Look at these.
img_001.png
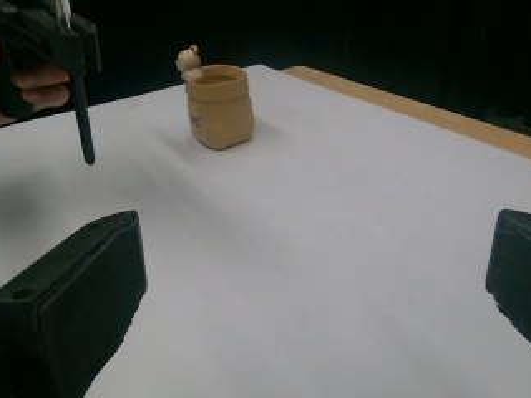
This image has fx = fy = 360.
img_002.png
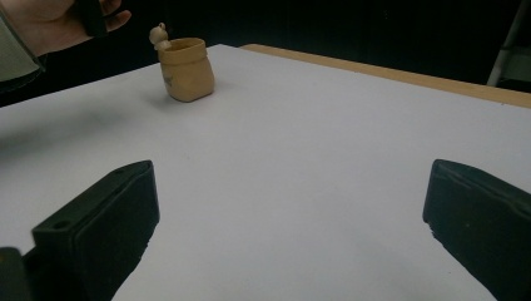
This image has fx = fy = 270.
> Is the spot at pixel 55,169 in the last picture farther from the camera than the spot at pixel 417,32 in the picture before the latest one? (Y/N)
N
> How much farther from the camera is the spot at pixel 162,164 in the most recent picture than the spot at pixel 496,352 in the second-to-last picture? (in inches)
3.4
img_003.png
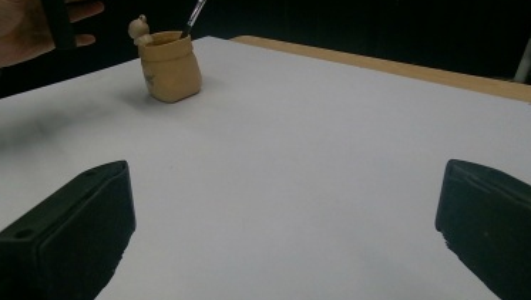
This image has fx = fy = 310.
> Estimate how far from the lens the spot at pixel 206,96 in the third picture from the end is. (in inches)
15.4
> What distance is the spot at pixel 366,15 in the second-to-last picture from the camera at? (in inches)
52.4
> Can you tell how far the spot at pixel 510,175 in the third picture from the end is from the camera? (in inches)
13.7
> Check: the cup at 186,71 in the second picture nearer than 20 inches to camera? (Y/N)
Y
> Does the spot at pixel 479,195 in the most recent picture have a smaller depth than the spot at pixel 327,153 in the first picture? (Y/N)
Y
